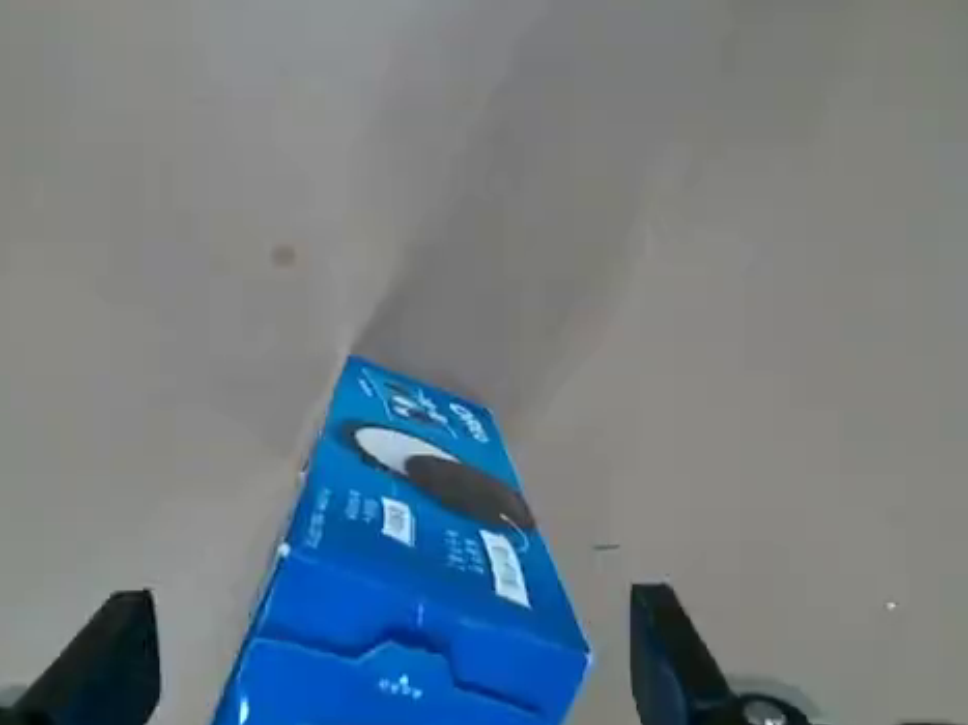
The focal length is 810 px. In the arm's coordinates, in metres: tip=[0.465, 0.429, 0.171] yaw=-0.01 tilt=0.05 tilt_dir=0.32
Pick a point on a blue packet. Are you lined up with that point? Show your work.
Blue packet: at (411, 612)
Going straight down, the gripper lands at: (400, 592)
Offset right in the image ≈ 0.002 m
Offset up in the image ≈ 0.003 m
Image right, in the arm's axes = (cos(yaw), sin(yaw)) = (cos(-0.01), sin(-0.01)) = (1.000, -0.010)
Image up, in the arm's axes = (-sin(yaw), cos(yaw)) = (0.010, 1.000)
Move = offset right × image right + offset up × image up = 0.002 × (1.000, -0.010) + 0.003 × (0.010, 1.000) = (0.002, 0.003) m
New position = tip + move = (0.465, 0.429) + (0.002, 0.003) = (0.467, 0.432) m
Length of the move = √(0.002² + 0.003²) = 0.004 m
Lined up (within 0.02 m)? 0.004 < 0.02, so yes
